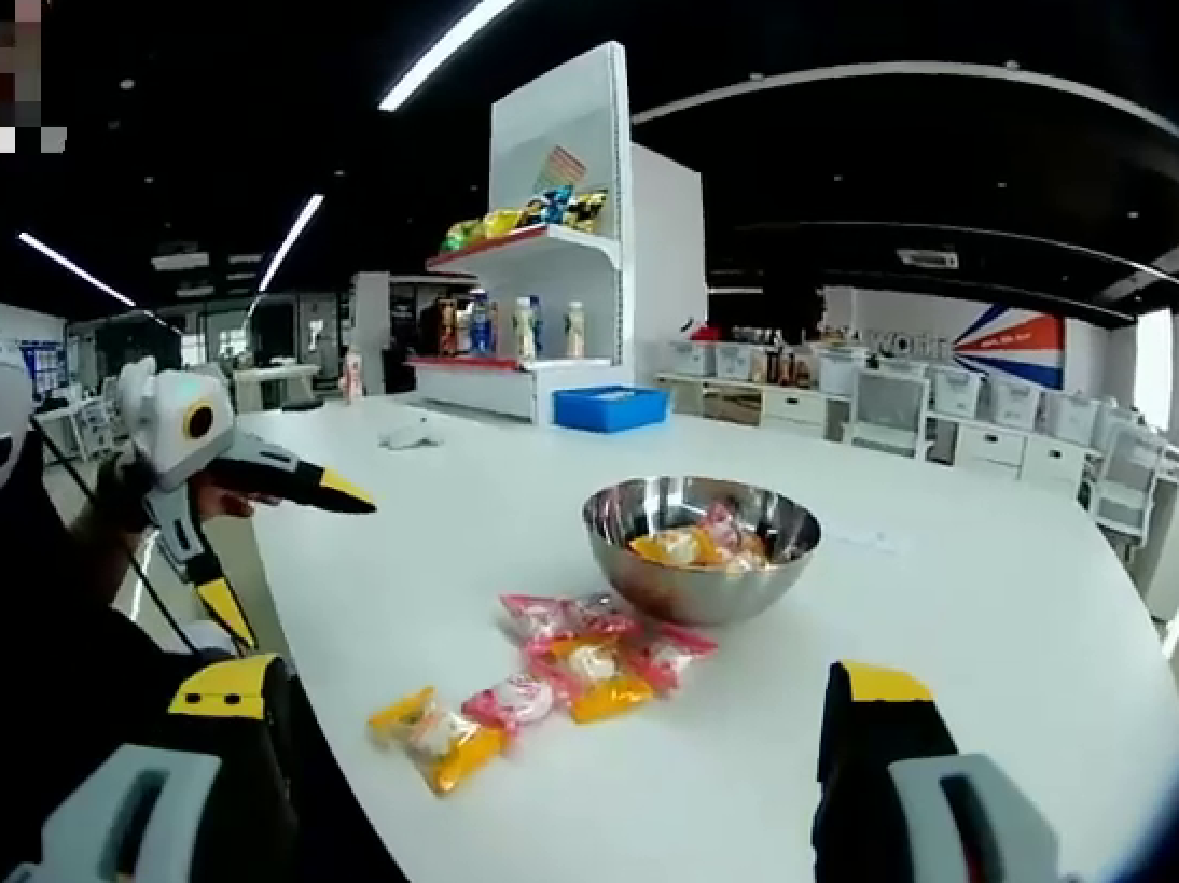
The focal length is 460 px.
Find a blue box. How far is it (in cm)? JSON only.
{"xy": [611, 408], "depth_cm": 108.0}
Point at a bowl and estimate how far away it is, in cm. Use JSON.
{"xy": [701, 545], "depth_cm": 35.6}
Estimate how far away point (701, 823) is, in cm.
16.4
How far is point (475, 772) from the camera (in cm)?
20.7
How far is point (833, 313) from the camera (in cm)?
726.4
